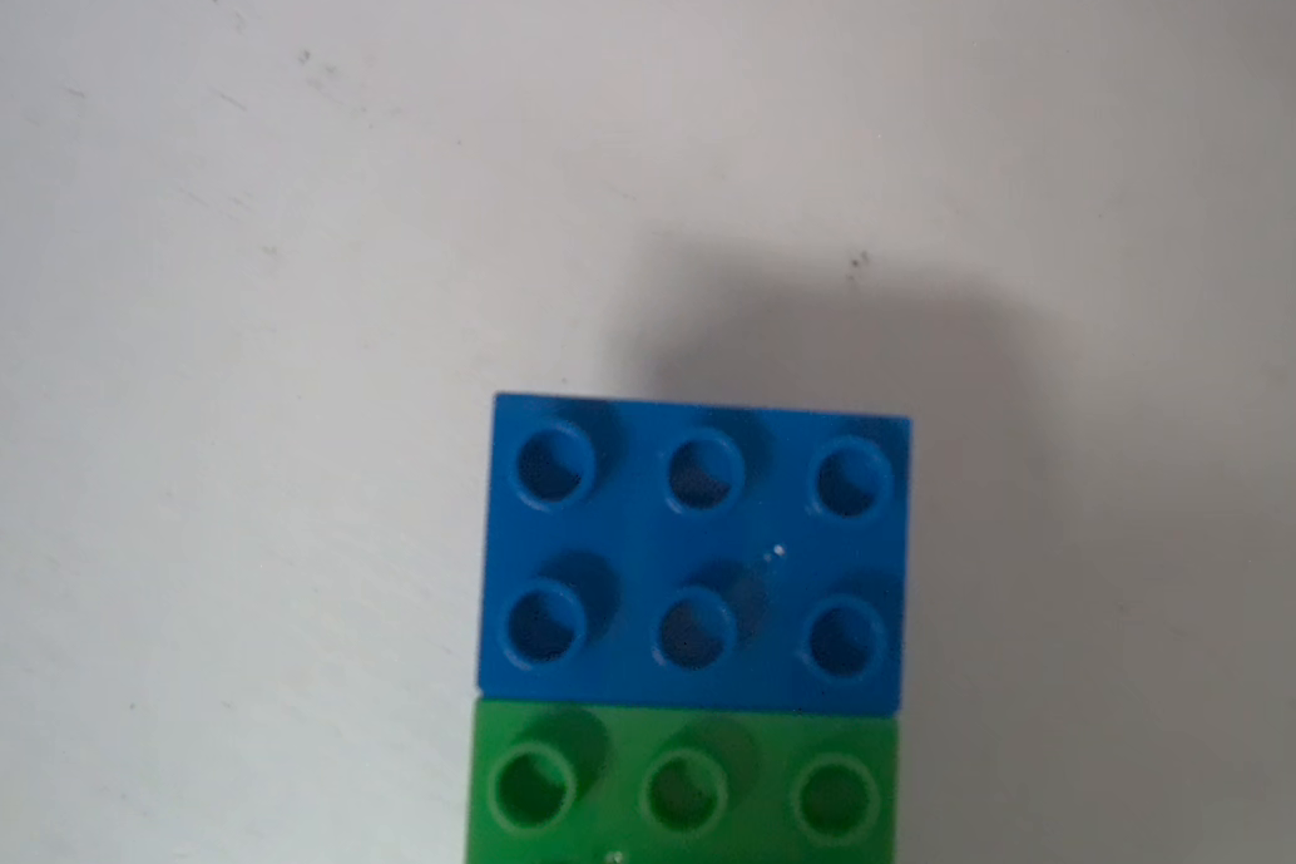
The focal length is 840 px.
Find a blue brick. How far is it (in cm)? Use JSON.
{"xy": [692, 533], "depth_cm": 8.5}
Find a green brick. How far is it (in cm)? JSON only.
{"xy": [684, 842], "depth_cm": 8.1}
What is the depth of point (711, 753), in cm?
8.3
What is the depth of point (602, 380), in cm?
13.0
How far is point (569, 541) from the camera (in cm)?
8.5
